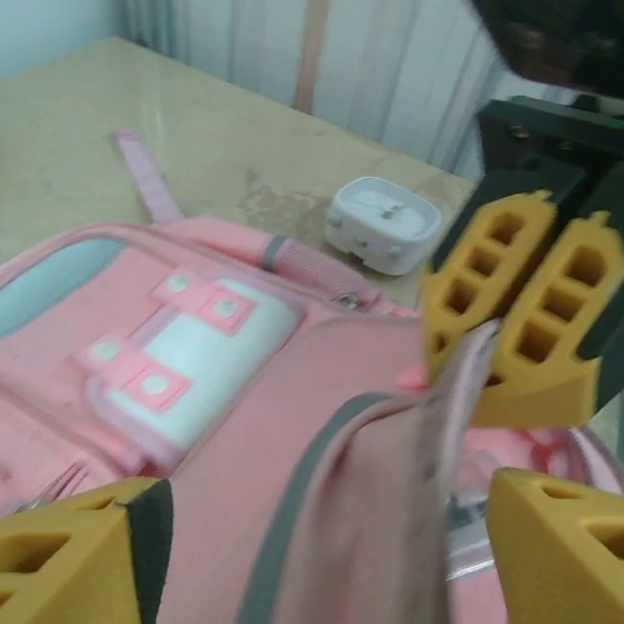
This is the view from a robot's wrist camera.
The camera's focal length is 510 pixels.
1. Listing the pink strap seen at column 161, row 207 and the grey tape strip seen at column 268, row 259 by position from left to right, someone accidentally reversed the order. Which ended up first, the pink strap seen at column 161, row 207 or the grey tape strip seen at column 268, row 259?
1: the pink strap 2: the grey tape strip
2
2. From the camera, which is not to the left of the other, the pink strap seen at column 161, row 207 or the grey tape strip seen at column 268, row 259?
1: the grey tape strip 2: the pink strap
1
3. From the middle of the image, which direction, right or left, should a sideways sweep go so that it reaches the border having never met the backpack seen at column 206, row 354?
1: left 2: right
2
